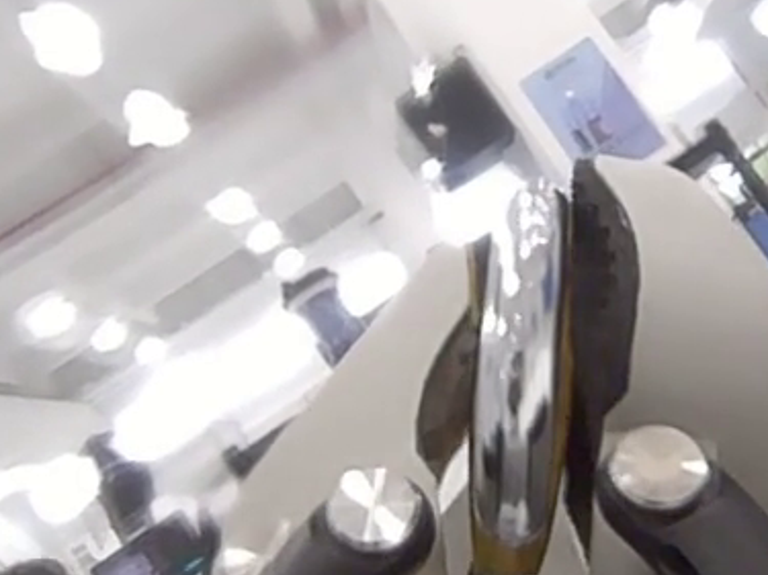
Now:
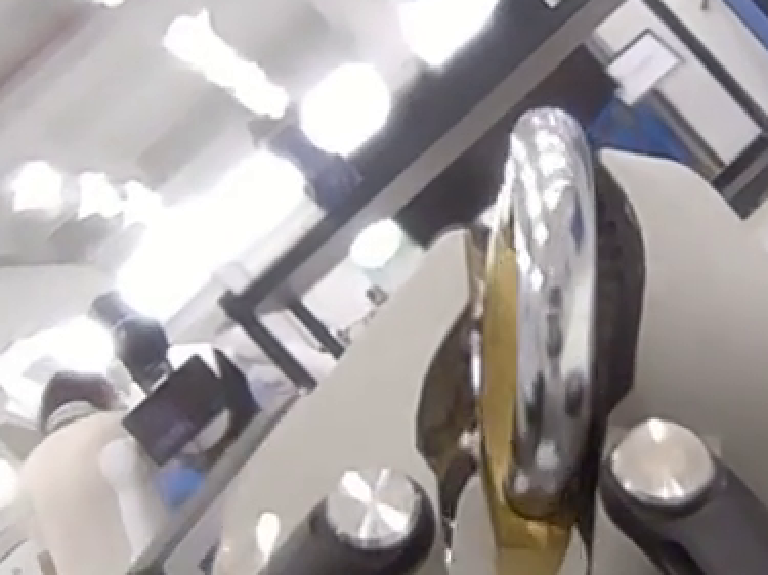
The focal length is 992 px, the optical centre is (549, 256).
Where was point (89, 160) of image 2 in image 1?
[106, 302]
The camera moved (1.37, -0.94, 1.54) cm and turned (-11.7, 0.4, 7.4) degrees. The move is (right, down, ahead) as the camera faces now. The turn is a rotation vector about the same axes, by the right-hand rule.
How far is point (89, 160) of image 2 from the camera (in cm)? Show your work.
Same point in image 1: (106, 302)
Lens distortion: small
Corrected for the turn = (106, 302) rotated by (11.7, -0.4, -7.4) degrees = (92, 157)
Shift in x = 92 - 89 = 3 px, too small to triangulate
Depth ≈ 653.0 cm
